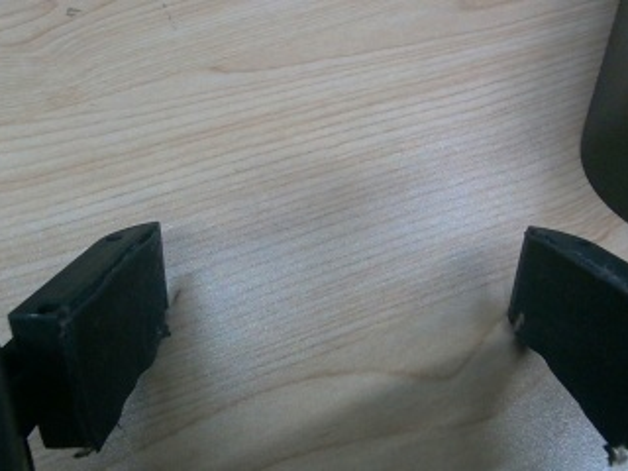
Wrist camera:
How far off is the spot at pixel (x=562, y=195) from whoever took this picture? Approximately 13.7 centimetres.
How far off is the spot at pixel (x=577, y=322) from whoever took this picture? Approximately 7.9 centimetres.
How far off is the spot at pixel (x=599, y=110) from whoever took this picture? Approximately 14.0 centimetres.
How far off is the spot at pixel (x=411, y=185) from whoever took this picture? Approximately 13.4 centimetres.
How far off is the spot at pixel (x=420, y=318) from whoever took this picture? Approximately 11.8 centimetres.
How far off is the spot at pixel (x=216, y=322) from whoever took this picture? Approximately 11.5 centimetres.
